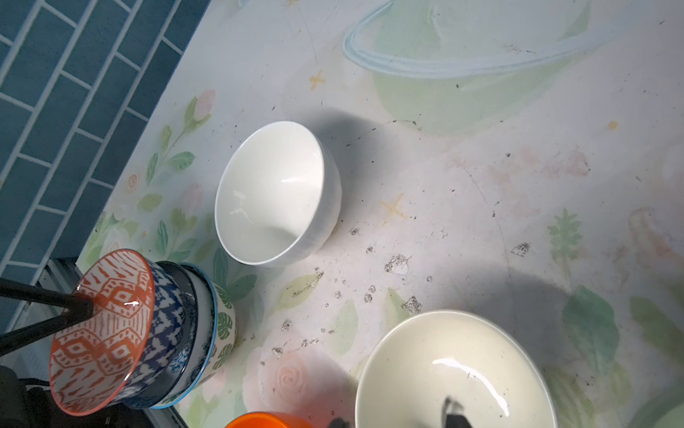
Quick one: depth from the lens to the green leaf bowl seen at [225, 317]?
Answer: Looks like 12.0 inches.
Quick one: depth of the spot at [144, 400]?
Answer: Looks like 10.4 inches.
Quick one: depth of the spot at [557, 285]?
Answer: Looks like 8.0 inches.
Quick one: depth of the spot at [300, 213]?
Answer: Looks like 13.3 inches.
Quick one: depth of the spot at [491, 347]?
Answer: Looks like 7.4 inches.
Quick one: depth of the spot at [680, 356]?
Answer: Looks like 6.2 inches.
